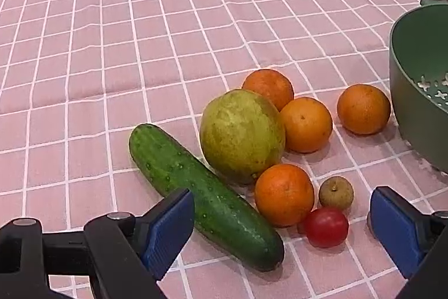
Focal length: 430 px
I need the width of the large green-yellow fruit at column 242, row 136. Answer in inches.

Somewhere near 2.5 inches.

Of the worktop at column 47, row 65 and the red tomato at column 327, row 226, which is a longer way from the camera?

The more distant is the worktop.

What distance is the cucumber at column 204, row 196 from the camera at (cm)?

The cucumber at column 204, row 196 sits about 27.4 centimeters away.

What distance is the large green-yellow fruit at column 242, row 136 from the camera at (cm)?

That's 29.5 centimeters.

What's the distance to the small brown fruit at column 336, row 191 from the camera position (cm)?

Roughly 30.0 centimeters.

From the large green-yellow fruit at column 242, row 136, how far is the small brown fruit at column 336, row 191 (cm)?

~7.7 centimeters

